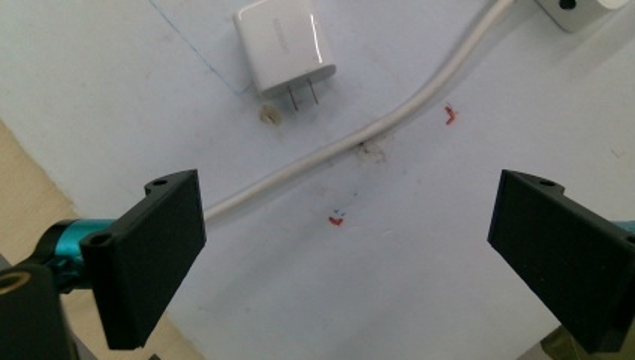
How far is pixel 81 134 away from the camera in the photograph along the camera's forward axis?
8.68 inches

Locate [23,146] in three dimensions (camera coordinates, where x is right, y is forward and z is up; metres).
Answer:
(-0.204, 0.224, 0.023)

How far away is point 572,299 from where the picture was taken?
0.234 feet

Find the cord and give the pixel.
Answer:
(390, 117)

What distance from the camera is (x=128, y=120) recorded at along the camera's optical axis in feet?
0.714

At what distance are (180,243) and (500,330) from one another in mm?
205

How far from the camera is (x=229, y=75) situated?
210 millimetres

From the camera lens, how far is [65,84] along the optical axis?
220mm

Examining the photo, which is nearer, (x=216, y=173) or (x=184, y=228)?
(x=184, y=228)

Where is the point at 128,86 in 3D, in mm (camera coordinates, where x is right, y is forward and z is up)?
(-126, 216, 62)

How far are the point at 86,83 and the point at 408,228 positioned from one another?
0.772ft

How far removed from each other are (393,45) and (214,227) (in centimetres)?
16.2

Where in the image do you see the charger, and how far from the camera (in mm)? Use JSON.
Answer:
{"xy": [282, 47], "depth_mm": 180}

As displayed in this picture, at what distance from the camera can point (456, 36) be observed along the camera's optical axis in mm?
197

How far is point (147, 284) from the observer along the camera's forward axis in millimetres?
71

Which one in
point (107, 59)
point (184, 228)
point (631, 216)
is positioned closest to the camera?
point (184, 228)

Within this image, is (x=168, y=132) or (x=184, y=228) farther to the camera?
(x=168, y=132)

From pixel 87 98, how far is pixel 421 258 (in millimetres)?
246

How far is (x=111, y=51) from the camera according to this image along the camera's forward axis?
0.216 metres
